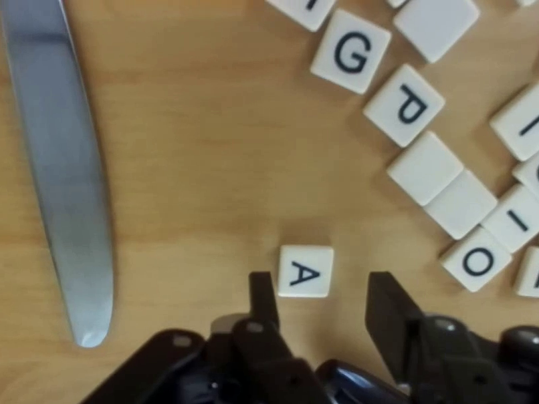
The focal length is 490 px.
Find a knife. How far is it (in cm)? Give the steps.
Location: (65, 174)
Endpoints: (32, 176), (102, 161)
Apparent size = √((102 − 32)² + (176 − 161)²) = 72 px
True size ≈ 2.3 cm
Depth = focal length × true size / apparent size = 490 × 2.3 / 72 = 15.7 cm
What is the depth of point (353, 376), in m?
0.182
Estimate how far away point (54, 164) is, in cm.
15.5
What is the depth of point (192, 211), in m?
0.166
